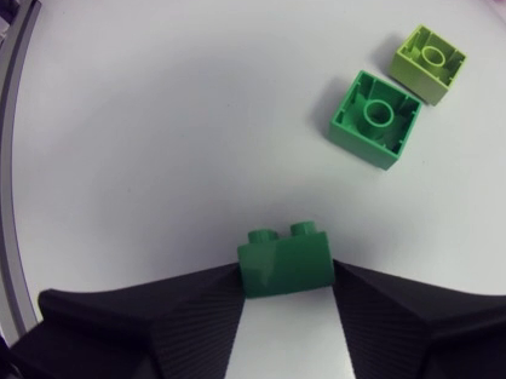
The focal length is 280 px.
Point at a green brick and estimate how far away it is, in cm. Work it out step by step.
Position in the image: (285, 260)
Opposite edges: (240, 267), (330, 251)
Apparent span = √((330 − 240)² + (267 − 251)²) = 91 px
True span ≈ 4.0 cm
Depth = focal length × true span / apparent span = 280 × 4.0 / 91 = 12.3 cm
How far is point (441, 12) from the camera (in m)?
0.145
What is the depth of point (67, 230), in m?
0.130
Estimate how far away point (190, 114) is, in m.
0.137
